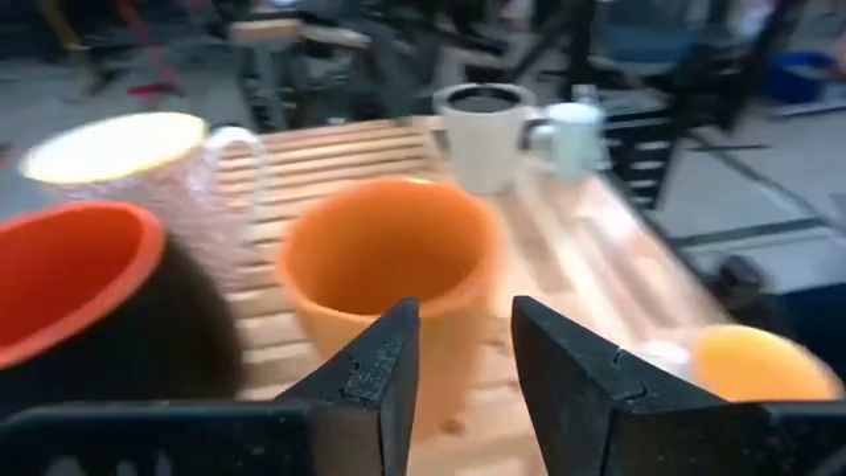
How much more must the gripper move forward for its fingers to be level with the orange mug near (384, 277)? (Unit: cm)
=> 9.3
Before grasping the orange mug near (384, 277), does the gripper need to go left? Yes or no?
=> yes
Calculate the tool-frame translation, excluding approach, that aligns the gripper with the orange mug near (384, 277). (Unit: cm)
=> left 3.1 and down 3.1
